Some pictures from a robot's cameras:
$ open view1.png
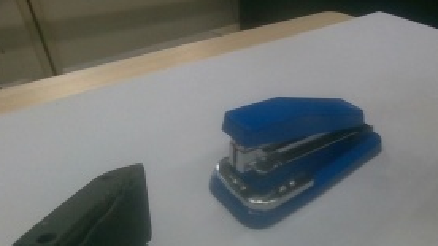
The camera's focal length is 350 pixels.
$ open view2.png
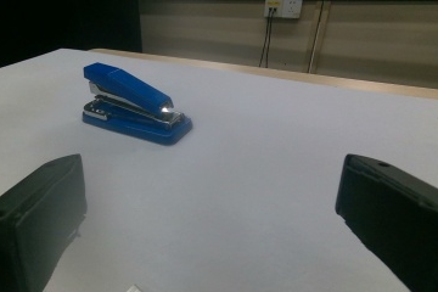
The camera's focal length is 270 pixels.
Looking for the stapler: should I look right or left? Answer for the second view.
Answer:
left
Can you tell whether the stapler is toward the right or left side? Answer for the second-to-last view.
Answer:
right
